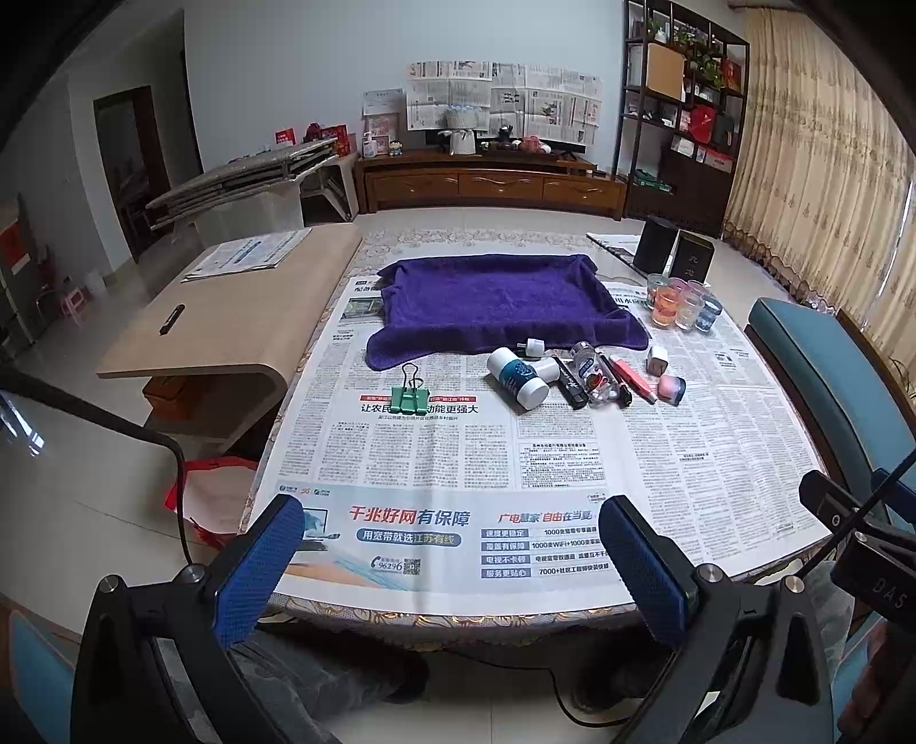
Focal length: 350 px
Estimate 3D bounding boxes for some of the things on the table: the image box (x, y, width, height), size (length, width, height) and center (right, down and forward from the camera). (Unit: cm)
1. clear plastic bottle: [571, 342, 48, 63], [7.5, 3.7, 3.2], [15.7, 0.1, 39.9] cm

